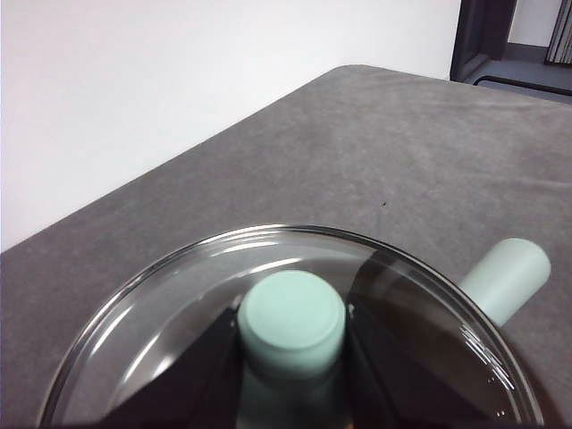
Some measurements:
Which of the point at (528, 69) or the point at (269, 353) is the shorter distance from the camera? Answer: the point at (269, 353)
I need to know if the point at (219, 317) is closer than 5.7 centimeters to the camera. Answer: no
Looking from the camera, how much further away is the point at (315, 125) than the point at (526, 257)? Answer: approximately 39.1 centimeters
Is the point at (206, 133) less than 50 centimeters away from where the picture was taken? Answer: no
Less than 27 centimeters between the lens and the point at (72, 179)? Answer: no
